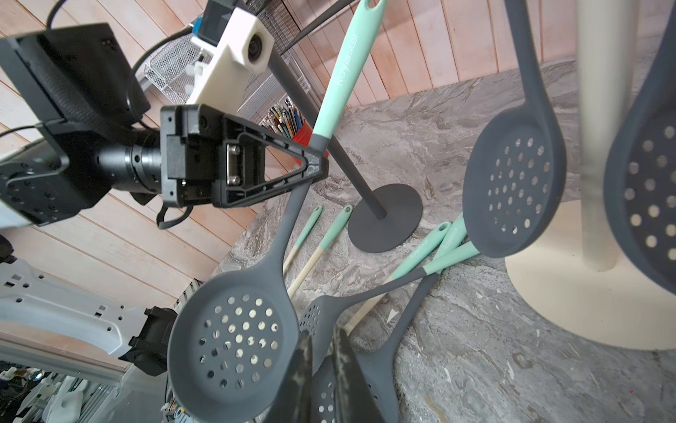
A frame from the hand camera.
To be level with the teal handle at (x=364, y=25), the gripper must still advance 5.2 inches.
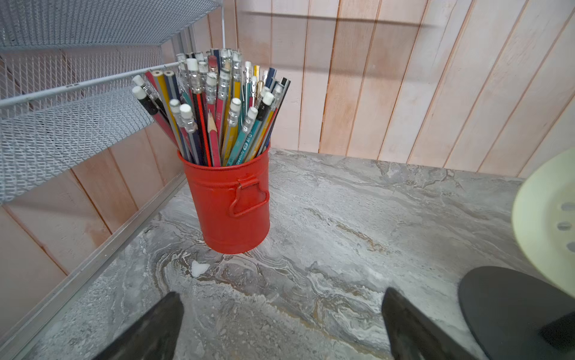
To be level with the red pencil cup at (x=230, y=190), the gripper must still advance 4.1 inches.
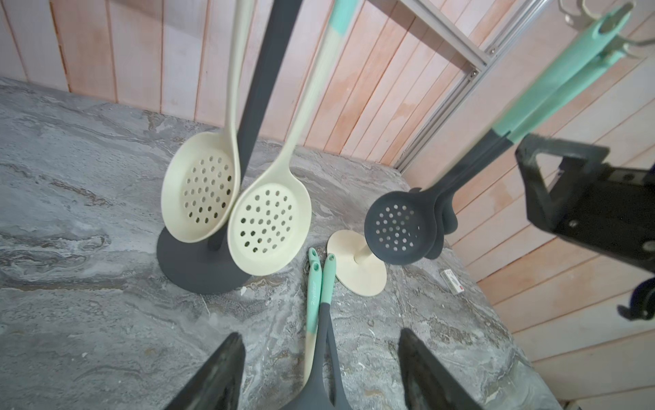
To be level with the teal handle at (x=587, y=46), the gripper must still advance 6.8 inches.
